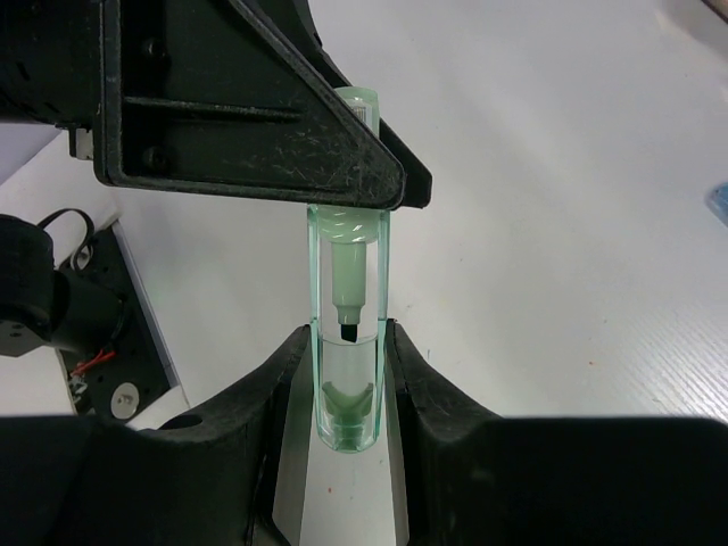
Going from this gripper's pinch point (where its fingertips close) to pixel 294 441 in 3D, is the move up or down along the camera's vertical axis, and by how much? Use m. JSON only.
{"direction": "down", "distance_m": 0.017}

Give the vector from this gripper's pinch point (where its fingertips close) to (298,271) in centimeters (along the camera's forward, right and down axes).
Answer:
(21.3, -4.9, -2.3)

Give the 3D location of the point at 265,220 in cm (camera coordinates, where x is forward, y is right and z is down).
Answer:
(39.1, -8.7, -4.9)

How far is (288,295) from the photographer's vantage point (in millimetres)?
358

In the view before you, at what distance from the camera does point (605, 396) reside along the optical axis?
0.258 metres

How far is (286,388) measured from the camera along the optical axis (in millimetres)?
93

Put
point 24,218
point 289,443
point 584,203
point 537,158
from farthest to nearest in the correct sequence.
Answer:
point 24,218 > point 537,158 > point 584,203 > point 289,443

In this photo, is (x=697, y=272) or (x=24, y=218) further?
(x=24, y=218)

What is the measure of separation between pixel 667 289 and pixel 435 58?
25.6cm

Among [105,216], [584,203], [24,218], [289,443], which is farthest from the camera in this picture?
[24,218]

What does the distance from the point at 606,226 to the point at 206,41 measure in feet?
0.853

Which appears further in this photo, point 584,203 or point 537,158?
point 537,158

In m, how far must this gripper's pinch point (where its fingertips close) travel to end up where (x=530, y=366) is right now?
0.172

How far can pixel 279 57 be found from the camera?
4.92 inches

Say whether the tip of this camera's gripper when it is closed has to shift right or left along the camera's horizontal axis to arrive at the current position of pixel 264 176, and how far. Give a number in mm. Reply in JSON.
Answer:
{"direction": "left", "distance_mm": 24}

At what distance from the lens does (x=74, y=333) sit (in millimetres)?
361

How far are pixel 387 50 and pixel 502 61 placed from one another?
0.106 meters

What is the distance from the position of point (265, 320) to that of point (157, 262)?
5.56 inches

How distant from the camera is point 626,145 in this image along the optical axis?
30.1 centimetres

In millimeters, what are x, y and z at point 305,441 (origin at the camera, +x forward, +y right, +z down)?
(116, -16, 43)

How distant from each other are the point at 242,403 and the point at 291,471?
0.023 metres

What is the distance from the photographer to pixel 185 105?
4.99 inches

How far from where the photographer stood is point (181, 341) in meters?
0.382

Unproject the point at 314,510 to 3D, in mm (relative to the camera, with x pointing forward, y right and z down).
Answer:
(297, -34, 155)

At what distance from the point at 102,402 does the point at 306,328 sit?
13.12 inches

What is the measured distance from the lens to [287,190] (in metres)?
0.129

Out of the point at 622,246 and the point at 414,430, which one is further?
the point at 622,246
